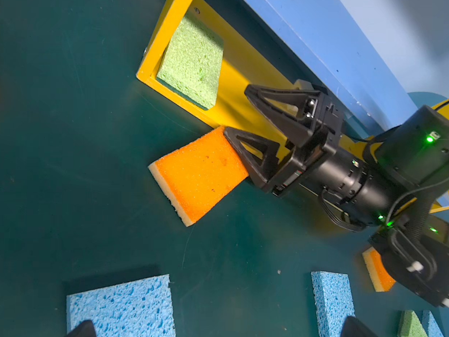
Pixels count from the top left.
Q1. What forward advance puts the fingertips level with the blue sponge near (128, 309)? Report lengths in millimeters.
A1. 64 mm

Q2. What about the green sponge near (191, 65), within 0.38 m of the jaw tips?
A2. yes

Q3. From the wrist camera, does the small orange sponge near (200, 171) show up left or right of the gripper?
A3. left

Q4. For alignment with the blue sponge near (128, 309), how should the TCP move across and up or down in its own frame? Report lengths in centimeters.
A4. left: 6.7 cm, down: 7.3 cm

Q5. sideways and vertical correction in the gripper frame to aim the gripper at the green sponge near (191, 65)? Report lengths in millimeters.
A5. left: 28 mm, up: 77 mm

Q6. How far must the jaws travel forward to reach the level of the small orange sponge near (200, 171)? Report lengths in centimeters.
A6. 17.1 cm

